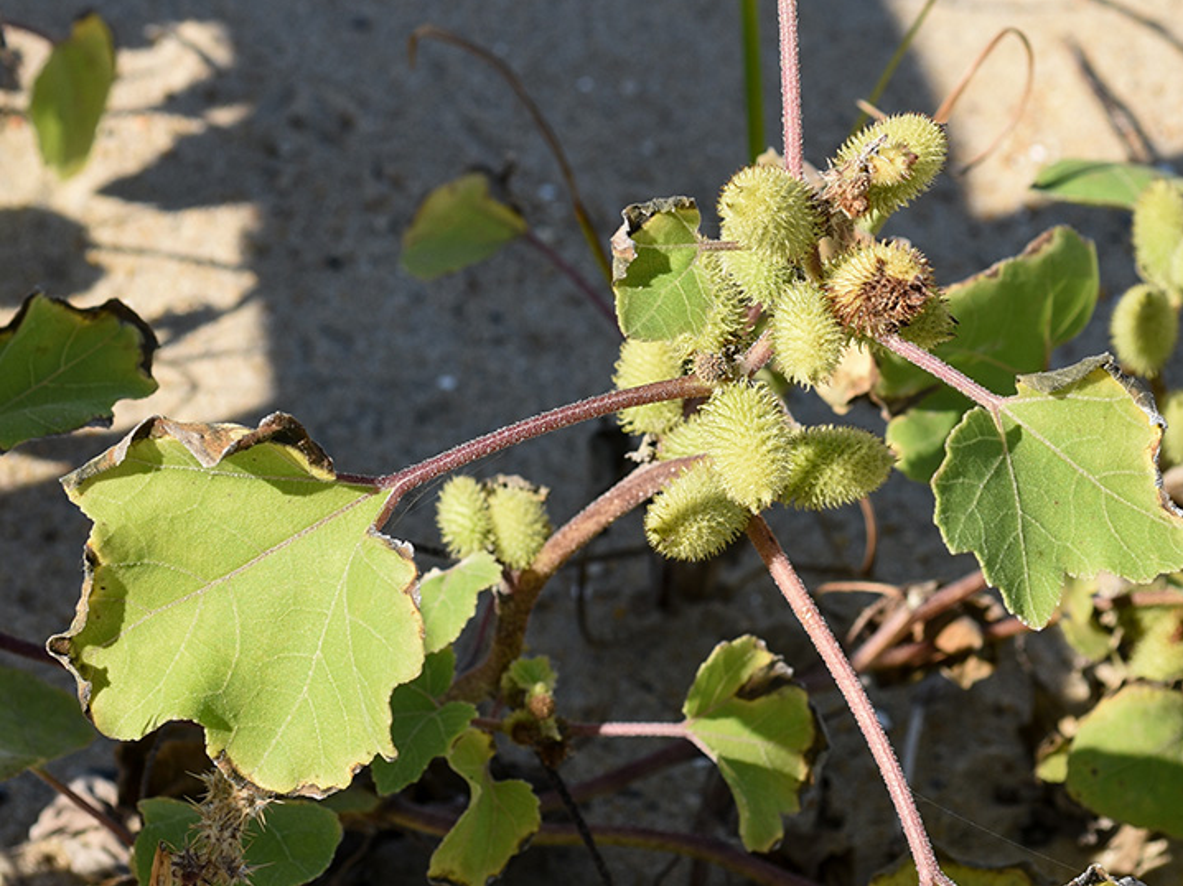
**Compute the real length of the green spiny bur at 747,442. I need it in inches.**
0.8in

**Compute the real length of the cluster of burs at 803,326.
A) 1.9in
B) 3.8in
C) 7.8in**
B

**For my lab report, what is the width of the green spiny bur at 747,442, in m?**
0.013m

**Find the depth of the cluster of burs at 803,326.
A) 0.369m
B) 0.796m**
A

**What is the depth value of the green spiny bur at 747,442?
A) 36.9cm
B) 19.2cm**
A

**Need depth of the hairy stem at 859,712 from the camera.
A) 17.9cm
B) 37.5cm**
B

